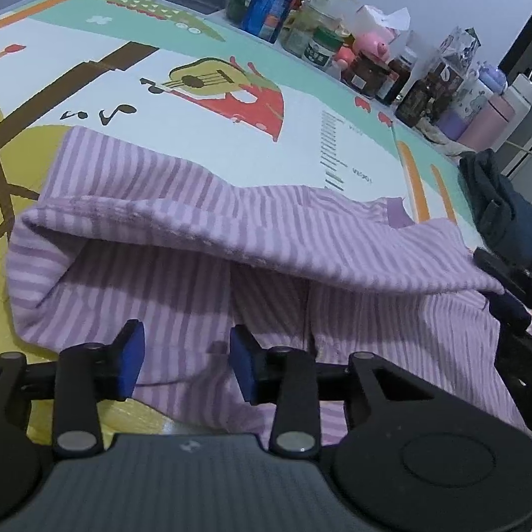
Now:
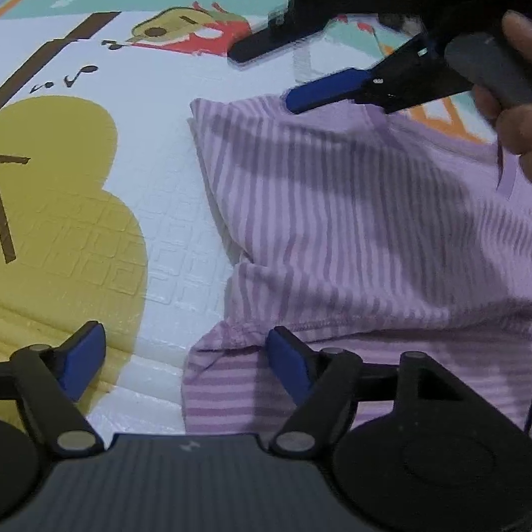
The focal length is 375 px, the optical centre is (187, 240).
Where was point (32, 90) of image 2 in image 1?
[63, 116]
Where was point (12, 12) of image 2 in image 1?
[46, 15]
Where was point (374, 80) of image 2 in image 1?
moved
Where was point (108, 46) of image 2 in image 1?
[148, 86]
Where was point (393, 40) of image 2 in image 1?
[406, 136]
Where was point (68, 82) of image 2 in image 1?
[104, 119]
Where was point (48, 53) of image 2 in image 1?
[83, 76]
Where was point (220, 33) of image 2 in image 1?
[255, 99]
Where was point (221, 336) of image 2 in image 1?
hidden
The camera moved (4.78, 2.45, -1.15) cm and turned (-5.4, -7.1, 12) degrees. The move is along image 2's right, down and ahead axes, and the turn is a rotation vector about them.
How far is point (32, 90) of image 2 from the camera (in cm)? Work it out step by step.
Same point in image 1: (63, 116)
Lens distortion: too large to triangulate
Depth ≈ 27.6 cm
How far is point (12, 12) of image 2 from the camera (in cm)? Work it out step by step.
Same point in image 1: (46, 15)
Lens distortion: too large to triangulate
Depth ≈ 42.1 cm
